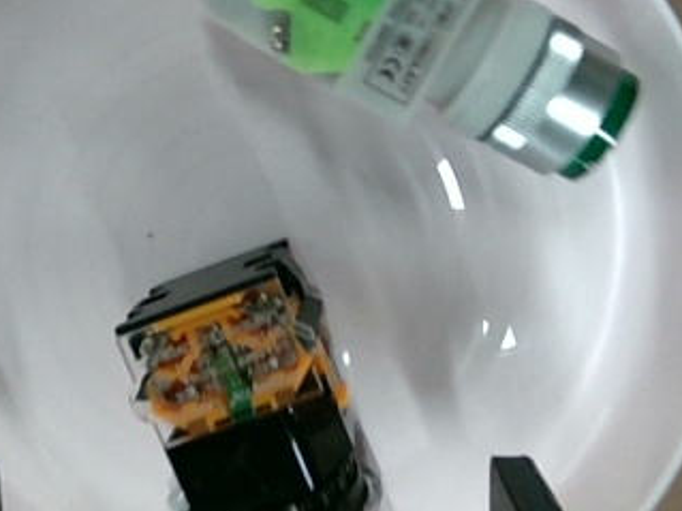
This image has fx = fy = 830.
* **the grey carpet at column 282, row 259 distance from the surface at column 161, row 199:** Not in frame
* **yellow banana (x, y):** Can't see any yellow banana
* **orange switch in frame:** True
